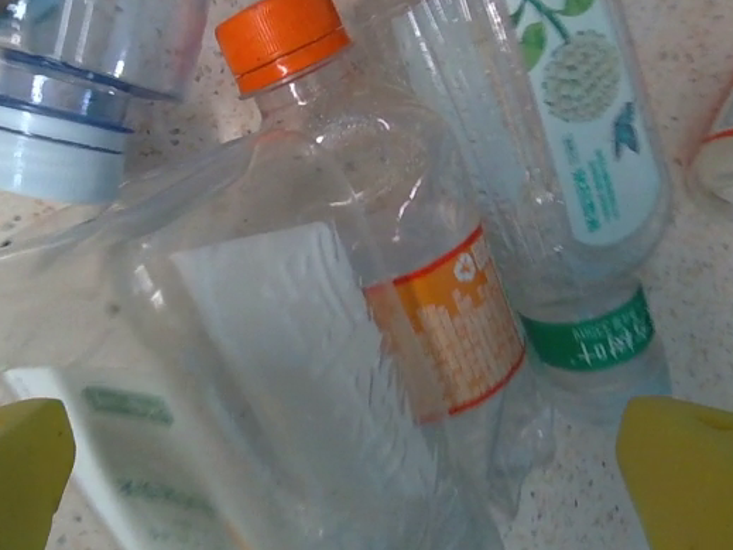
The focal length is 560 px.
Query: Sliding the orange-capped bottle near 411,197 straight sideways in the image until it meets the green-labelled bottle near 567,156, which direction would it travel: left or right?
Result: Right
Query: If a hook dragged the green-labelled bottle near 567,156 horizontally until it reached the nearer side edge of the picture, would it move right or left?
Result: Right
